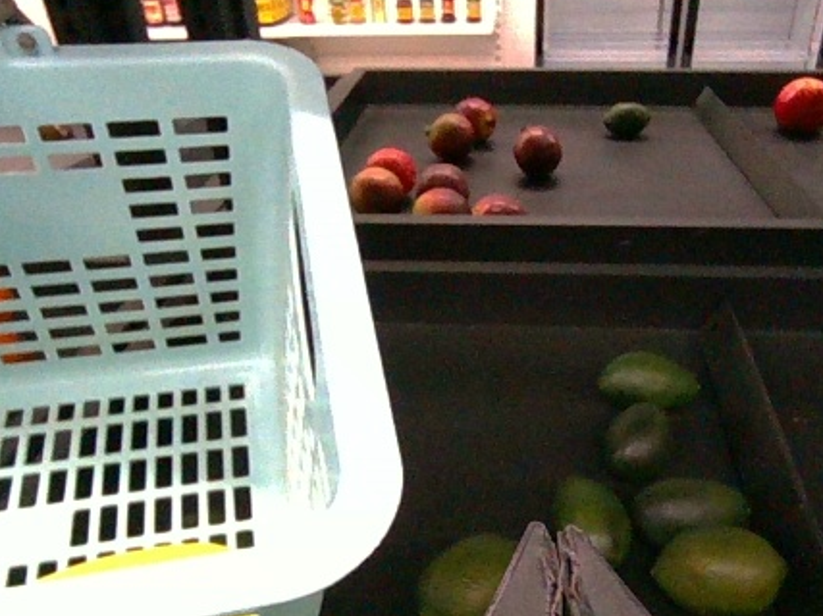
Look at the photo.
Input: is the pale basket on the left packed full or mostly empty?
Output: it looks mostly empty.
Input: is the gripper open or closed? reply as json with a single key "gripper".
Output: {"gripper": "closed"}
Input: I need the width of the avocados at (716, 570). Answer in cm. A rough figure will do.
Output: Around 8 cm.
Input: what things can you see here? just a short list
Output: plastic basket, green fruits, reddish fruits, black bins, gripper, shelf of bottles
